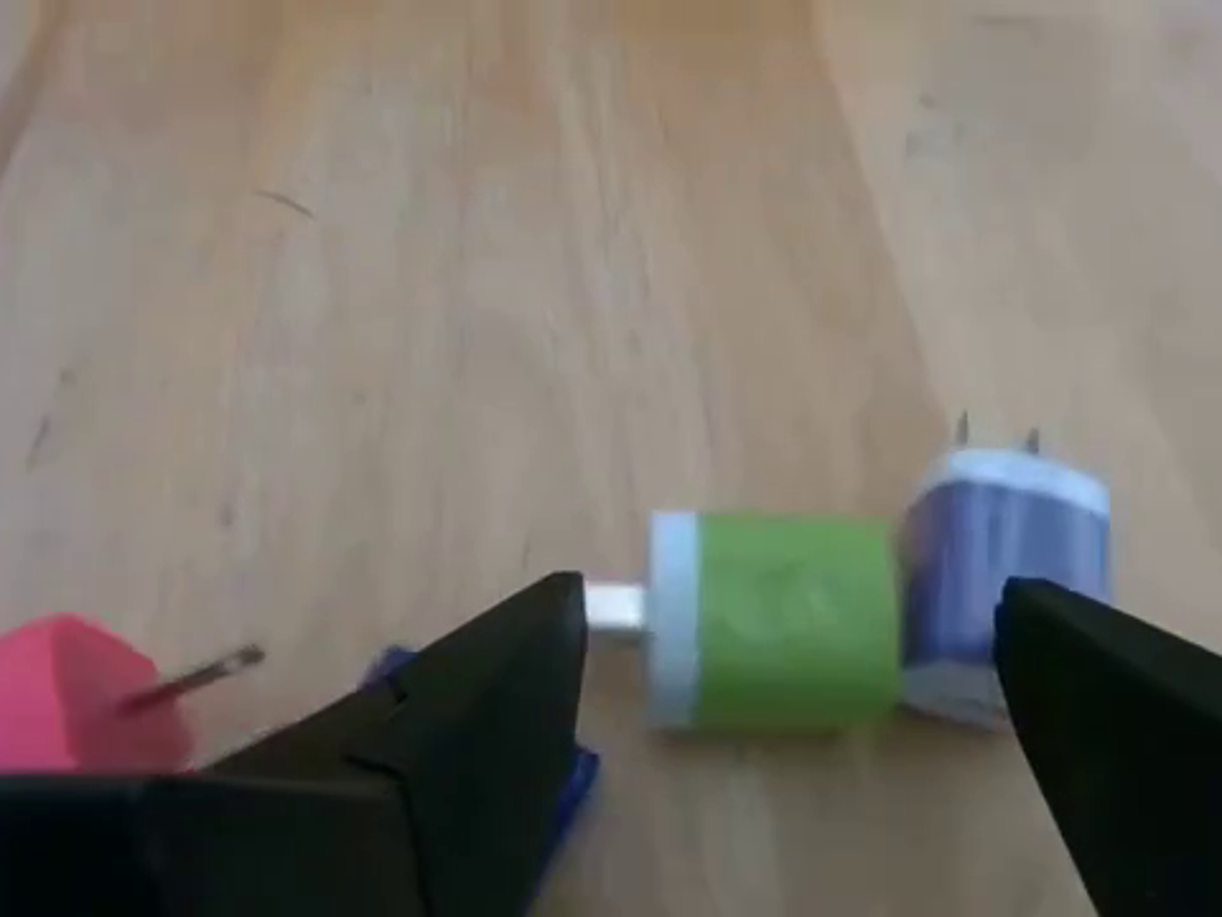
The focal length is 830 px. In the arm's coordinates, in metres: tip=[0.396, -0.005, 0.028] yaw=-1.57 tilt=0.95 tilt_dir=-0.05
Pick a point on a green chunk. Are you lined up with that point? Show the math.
Green chunk: at (775, 625)
Going straight down, the gripper lands at: (787, 603)
Error right in the image ≈ -0.002 m
Error up in the image ≈ -0.003 m
Image right, in the arm's axes = (cos(yaw), sin(yaw)) = (cos(-1.57), sin(-1.57)) = (0.001, -1.000)
Image up, in the arm's axes = (-sin(yaw), cos(yaw)) = (1.000, 0.001)
Move = error right × image right + error up × image up = -0.002 × (0.001, -1.000) + (-0.003) × (1.000, 0.001) = (-0.003, 0.002) m
New position = tip + move = (0.396, -0.005) + (-0.003, 0.002) = (0.393, -0.003) m
Distance to move = √((-0.003)² + 0.002²) = 0.004 m
Lined up (within 0.02 m)? 0.004 < 0.02, so yes
